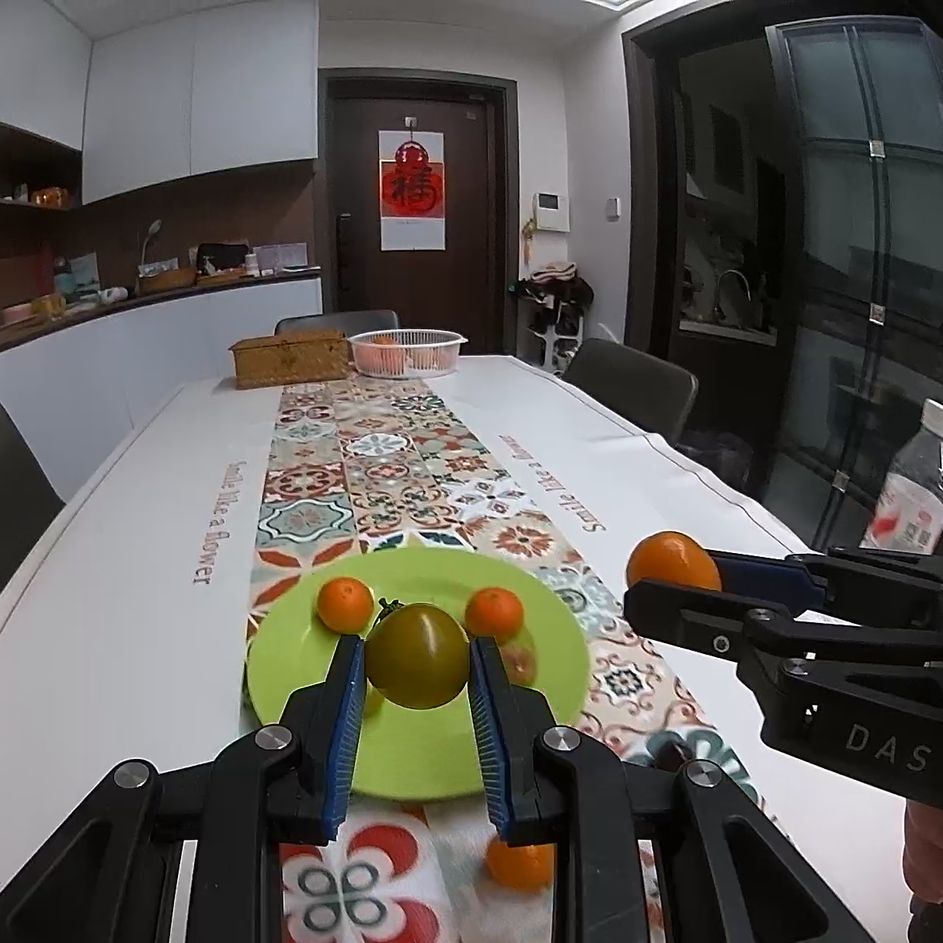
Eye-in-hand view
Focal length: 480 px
From the camera, how far is the green plate @ (411,755)? Tell me briefly.
Depth: 23.7 cm.
Looking at the green fruit @ (415,650), how wide is it? Tell me briefly.
roughly 2.7 cm
How far would I have to move to get from the white basket @ (415,352) to the patterned runner @ (393,916) in a straight line? Tell me briefly.
Around 96.1 cm, point to point.
